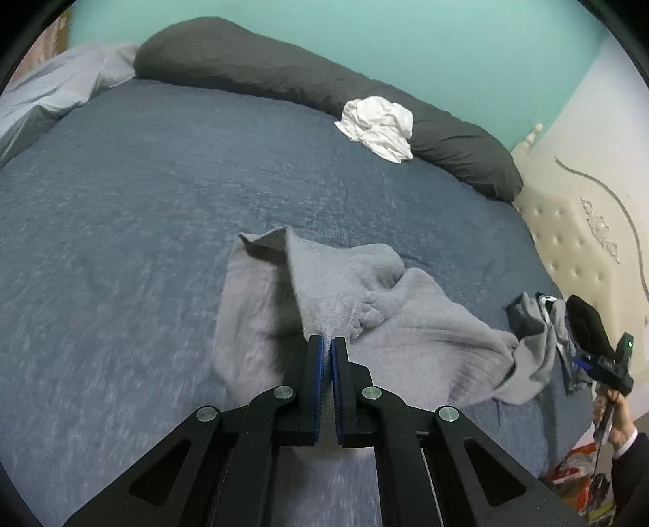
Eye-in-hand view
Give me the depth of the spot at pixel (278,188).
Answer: 41.4cm.
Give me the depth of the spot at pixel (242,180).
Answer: 39.0cm.
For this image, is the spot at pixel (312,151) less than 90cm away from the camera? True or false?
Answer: True.
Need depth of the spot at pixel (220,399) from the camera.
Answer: 20.6cm.
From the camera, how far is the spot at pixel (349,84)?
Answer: 67.5cm.
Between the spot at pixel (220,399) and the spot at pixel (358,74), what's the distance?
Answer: 105.6cm.
